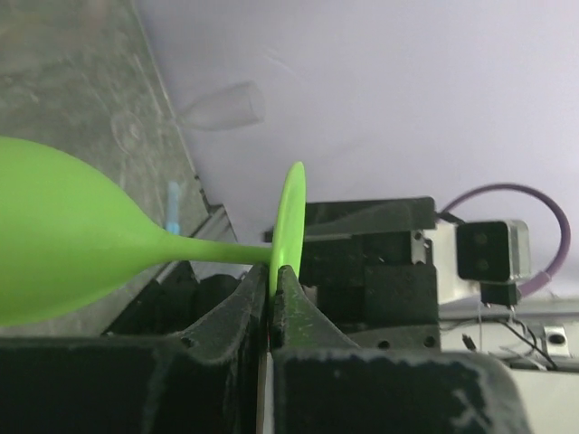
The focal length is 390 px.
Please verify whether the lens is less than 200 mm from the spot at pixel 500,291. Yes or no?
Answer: No
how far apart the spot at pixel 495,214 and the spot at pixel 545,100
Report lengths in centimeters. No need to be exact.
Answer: 20 cm
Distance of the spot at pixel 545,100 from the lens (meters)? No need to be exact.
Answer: 0.60 m
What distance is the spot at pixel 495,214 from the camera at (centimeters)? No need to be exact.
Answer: 70 cm
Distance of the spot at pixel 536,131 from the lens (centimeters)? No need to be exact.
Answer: 62 cm
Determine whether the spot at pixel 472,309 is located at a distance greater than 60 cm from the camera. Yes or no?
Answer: Yes
